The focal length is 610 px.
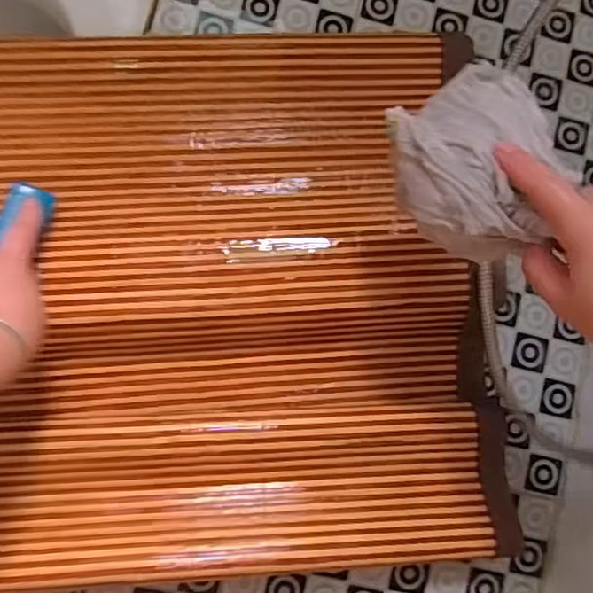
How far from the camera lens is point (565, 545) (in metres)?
0.573

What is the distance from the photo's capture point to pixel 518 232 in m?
0.385

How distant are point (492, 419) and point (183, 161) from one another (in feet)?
1.196

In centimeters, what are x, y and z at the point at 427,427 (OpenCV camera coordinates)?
(11.9, 11.9, 56.3)

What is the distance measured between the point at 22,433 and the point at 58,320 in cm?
9.1

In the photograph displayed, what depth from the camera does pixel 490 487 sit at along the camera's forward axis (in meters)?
0.551

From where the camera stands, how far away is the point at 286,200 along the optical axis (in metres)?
0.554

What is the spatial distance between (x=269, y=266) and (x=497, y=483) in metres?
0.280

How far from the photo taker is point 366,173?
55.3cm

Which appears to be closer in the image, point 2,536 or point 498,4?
point 2,536

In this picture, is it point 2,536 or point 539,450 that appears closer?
point 2,536

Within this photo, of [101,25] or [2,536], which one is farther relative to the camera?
[101,25]

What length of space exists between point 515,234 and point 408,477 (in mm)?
263

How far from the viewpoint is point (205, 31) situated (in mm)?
577

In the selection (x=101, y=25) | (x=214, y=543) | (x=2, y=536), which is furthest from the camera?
(x=101, y=25)

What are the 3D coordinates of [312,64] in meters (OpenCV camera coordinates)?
(0.015, -0.220, 0.572)

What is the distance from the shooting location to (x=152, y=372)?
52.4cm

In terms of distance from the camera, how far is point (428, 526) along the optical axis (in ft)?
1.784

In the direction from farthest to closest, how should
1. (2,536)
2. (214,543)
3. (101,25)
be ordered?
(101,25), (214,543), (2,536)

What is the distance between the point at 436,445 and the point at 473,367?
7.8 cm

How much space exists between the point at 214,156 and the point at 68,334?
20.3 centimetres

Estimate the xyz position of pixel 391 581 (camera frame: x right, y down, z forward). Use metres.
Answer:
(0.088, 0.264, 0.580)

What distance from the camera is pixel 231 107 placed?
56.6cm
